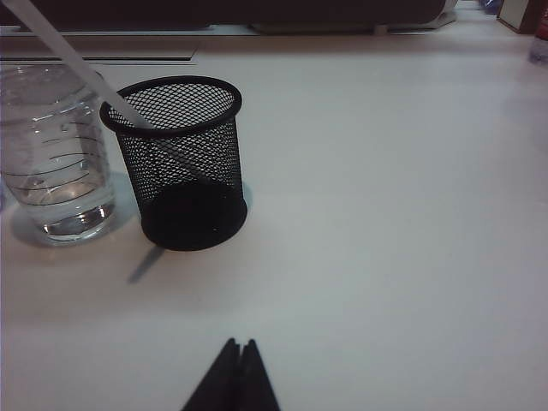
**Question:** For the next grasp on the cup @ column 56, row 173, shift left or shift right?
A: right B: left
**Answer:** B

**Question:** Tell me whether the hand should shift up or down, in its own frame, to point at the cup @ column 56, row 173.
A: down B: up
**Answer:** A

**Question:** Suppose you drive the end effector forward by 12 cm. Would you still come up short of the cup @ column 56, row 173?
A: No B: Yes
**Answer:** B

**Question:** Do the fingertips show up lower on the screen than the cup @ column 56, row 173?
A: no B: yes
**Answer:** B

